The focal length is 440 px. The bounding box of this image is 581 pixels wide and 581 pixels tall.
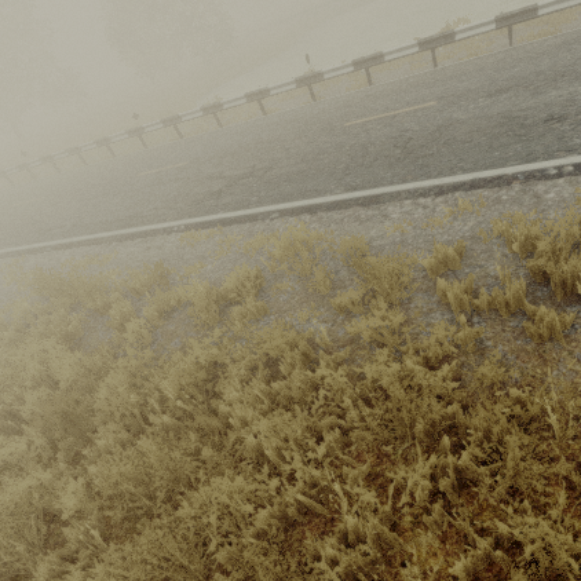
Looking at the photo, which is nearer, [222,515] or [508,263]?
[222,515]

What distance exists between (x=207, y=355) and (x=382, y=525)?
307cm

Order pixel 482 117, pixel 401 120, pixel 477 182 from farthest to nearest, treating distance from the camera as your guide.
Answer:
pixel 401 120 → pixel 482 117 → pixel 477 182

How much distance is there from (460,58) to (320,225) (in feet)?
27.9

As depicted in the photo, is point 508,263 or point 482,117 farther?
point 482,117

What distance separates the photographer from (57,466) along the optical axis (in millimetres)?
5601

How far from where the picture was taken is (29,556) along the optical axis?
14.2 feet

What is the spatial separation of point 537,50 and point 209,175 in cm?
837

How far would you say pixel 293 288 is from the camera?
6337 mm

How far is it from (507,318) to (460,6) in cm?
2593

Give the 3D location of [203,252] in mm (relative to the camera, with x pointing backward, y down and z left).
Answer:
(-8738, -675, 1610)

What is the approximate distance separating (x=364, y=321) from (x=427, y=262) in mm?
1346

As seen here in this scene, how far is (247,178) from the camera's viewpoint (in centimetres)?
1062

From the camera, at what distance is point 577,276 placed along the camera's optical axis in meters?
4.05

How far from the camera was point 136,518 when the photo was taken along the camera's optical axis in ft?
14.5

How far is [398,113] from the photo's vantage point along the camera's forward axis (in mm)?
10110

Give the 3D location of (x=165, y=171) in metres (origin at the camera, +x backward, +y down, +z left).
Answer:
(-14.05, -3.46, 3.60)

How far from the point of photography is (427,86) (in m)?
11.1

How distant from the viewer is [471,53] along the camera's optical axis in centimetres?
1240

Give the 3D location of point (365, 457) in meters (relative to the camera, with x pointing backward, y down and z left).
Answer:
(-3.88, 1.55, -0.70)

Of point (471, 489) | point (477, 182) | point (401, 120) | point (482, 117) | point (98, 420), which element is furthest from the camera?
point (401, 120)

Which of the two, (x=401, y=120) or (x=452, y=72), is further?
(x=452, y=72)
